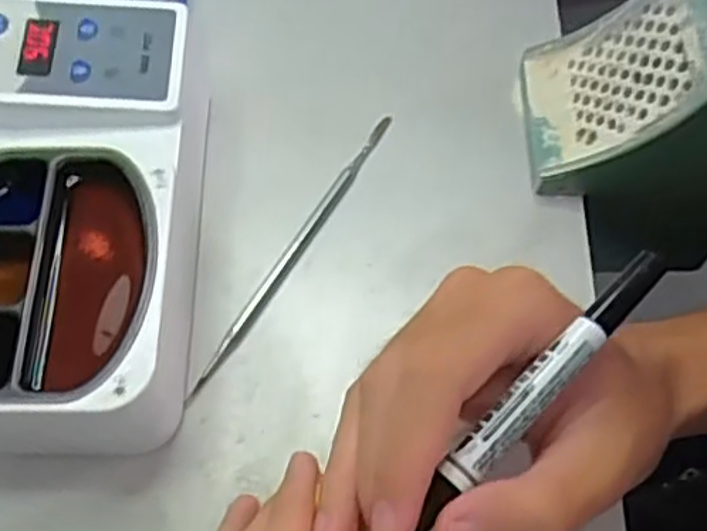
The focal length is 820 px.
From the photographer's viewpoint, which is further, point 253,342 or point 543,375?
point 253,342

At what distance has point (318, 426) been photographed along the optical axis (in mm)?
333

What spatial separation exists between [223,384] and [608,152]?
0.19 meters

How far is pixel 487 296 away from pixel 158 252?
5.27 inches

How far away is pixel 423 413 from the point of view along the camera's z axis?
0.23 metres

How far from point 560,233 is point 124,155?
194 millimetres

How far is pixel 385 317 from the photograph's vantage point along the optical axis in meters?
0.36

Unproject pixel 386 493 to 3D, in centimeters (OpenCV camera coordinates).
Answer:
(0.9, 6.4, 22.4)

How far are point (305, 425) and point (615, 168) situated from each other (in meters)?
0.17

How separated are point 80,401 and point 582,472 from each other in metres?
0.17

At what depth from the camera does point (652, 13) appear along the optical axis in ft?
1.23

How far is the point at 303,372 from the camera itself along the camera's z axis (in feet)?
1.13

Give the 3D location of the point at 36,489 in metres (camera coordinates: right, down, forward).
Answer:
(-0.129, 0.091, 0.319)

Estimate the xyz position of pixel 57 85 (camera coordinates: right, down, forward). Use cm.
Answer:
(-12.2, -7.3, 34.0)

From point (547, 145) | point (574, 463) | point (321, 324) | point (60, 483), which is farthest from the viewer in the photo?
point (547, 145)

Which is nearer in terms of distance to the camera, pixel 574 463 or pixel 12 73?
pixel 574 463

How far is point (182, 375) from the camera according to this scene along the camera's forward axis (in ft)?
1.10

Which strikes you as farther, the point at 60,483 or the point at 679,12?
the point at 679,12

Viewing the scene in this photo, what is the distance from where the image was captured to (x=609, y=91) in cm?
38.2

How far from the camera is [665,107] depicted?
0.35 metres

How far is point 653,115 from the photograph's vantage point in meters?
0.36

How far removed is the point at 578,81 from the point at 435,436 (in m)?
0.23

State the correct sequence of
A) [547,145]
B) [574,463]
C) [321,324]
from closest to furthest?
[574,463], [321,324], [547,145]
